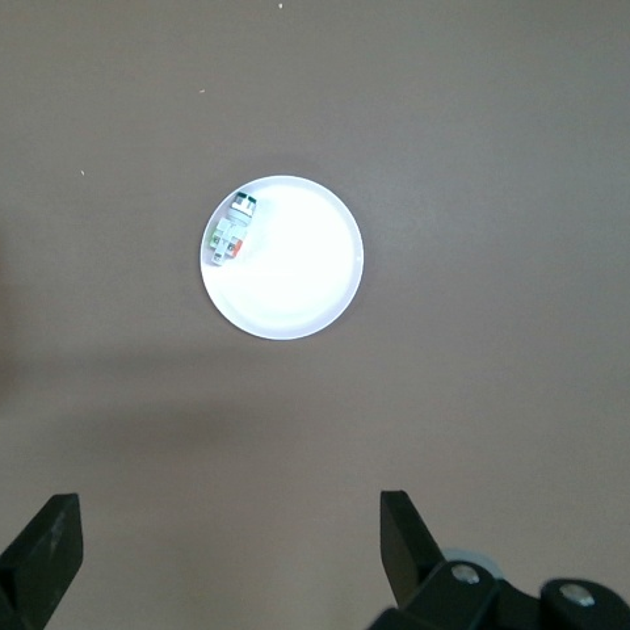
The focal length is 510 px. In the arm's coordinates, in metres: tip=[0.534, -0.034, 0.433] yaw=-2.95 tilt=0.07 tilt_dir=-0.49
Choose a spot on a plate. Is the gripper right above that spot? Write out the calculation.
Plate: at (292, 281)
Spot straight below the gripper: (270, 339)
Error right in the picture ~ 0.026 m
Error up in the picture ~ 0.067 m
Picture right, in the arm's axes = (cos(yaw), sin(yaw)) = (cos(-2.95), sin(-2.95)) = (-0.982, -0.190)
Picture up, in the arm's axes = (-sin(yaw), cos(yaw)) = (0.190, -0.982)
Move = error right * picture right + error up * picture up = 0.026 * (-0.982, -0.190) + 0.067 * (0.190, -0.982) = (-0.013, -0.071) m
Target = tip + move = (0.534, -0.034) + (-0.013, -0.071) = (0.521, -0.105) m
Length of the move = sqrt((-0.013)**2 + (-0.071)**2) = 0.072 m
Lined up (within 0.02 m)? 0.072 >= 0.02, so no
